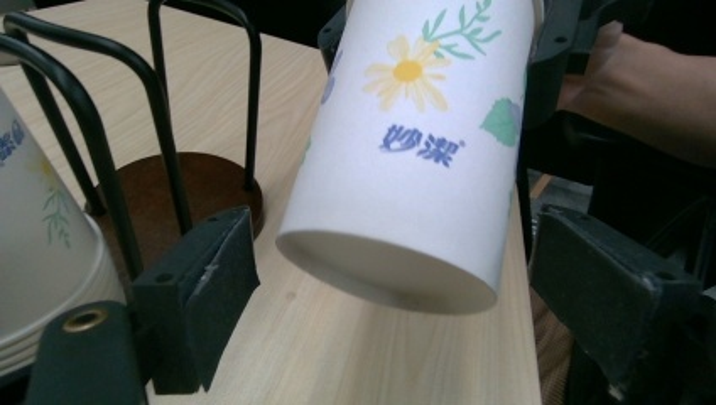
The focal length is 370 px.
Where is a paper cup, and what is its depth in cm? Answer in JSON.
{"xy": [394, 226], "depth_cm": 7.3}
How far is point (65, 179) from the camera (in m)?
0.253
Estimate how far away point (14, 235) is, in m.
0.111
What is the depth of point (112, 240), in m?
0.209
